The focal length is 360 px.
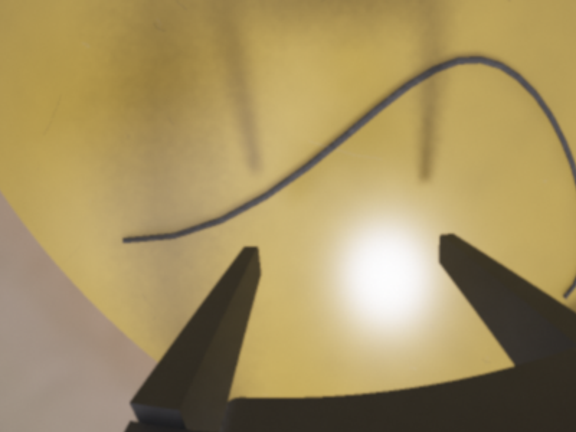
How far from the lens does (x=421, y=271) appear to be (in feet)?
0.680

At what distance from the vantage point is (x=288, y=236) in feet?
0.696

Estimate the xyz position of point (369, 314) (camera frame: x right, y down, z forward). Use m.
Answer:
(0.052, 0.066, 0.226)

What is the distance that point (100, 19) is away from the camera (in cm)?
17.9

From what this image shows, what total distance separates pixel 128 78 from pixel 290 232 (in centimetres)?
13.6

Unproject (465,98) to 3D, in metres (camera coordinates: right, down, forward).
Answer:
(0.094, -0.061, 0.164)

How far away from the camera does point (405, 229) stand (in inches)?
7.80

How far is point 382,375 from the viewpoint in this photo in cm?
24.7

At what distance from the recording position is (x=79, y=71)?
19.4 centimetres

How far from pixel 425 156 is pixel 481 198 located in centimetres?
4.4

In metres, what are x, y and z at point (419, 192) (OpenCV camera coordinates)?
(0.073, -0.012, 0.188)

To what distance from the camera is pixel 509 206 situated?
0.182 m

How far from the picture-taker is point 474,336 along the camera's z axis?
22.2cm

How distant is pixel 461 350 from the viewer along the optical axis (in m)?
0.228
